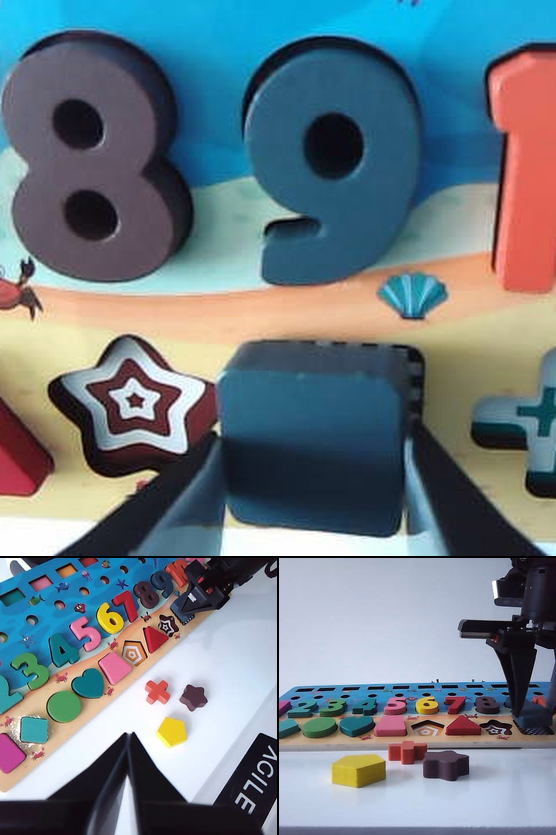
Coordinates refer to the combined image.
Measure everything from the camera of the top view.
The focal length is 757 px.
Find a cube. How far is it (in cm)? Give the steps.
Pixel: (318, 440)
Edge pixels: (311, 530), (322, 341)
Size in the image = √((322 - 311)² + (530 - 341)²) = 189 px
True size ≈ 3.2 cm
Depth = focal length · true size / size in the image = 757 · 3.2 / 189 = 12.8 cm
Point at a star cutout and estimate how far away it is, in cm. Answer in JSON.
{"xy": [134, 401], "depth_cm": 15.4}
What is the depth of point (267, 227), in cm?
13.0
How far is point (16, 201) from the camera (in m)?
0.123
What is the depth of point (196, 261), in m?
0.135
